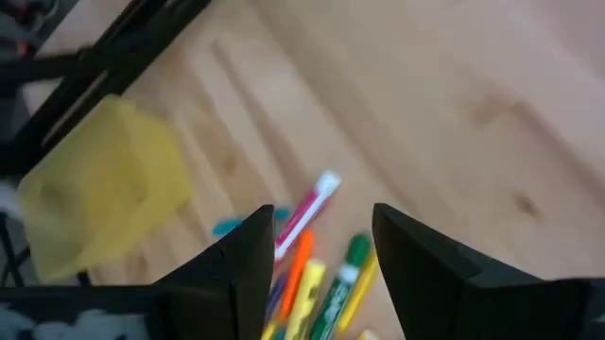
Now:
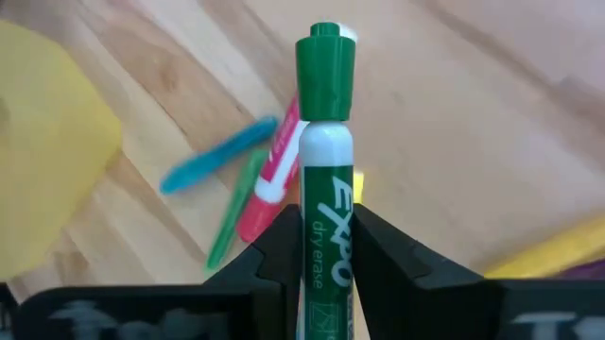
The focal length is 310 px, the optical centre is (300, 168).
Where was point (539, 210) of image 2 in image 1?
hidden
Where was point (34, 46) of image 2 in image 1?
[153, 129]
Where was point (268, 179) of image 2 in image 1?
[279, 244]
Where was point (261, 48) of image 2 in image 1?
[288, 168]
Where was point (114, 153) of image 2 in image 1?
[185, 202]
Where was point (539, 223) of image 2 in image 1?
hidden
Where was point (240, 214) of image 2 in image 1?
hidden
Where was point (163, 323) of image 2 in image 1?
on the gripper
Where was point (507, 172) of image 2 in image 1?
hidden
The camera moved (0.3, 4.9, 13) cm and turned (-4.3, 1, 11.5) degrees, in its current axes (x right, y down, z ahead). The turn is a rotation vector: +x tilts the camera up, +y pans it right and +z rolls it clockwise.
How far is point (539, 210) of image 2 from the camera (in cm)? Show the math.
Match in image 1: hidden, so can't triangulate
Depth by eye ≈ 13.1 cm
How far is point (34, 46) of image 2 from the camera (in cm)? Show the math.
Match in image 1: (153, 129)
Lens distortion: small
Corrected for the turn = (153, 129) rotated by (4.3, -1, -11.5) degrees = (138, 136)
Shift in x = 138 − 34 = 104 px
Pixels from centre = 138 − 300 = -162 px
Depth = (focal length × move right − pixels from centre × move ahead) / shift = (310 × 0.3 − (-162) × 13) / 104 = (93 − (-2106)) / 104 = 2199 / 104 = 21.1 cm
